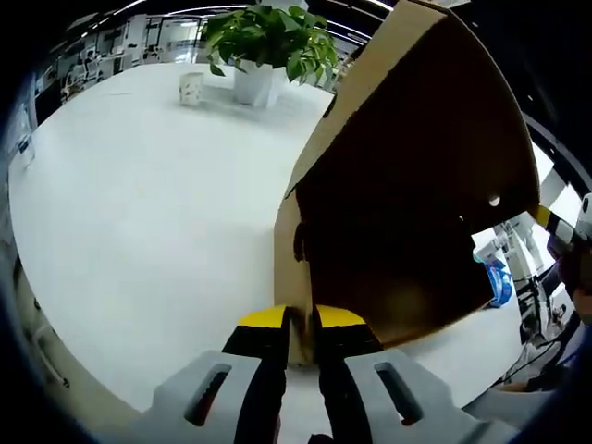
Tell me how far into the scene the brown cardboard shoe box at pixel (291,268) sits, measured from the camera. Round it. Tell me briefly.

Estimated at 13 cm.

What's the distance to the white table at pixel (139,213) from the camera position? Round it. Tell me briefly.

Depth: 18 cm.

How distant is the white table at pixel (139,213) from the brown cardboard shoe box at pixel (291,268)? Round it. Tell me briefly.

They're about 20 cm apart.

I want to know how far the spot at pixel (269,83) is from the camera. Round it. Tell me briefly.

40 cm from the camera.

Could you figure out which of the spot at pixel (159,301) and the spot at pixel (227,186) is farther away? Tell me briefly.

It would be the spot at pixel (227,186).

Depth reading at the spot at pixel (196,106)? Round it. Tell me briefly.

I'd estimate 37 cm.

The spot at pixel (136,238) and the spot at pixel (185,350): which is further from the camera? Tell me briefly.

the spot at pixel (136,238)

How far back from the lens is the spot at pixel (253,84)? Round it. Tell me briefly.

That's 39 cm.

